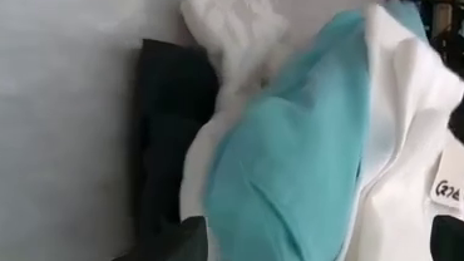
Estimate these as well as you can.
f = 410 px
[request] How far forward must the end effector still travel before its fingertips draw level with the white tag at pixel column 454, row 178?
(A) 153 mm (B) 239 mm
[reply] (A) 153 mm
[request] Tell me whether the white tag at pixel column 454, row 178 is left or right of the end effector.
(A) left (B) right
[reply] (B) right
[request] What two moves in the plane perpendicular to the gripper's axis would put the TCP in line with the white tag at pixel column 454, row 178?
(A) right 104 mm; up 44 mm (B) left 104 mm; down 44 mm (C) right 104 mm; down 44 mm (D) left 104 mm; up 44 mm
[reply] (C) right 104 mm; down 44 mm
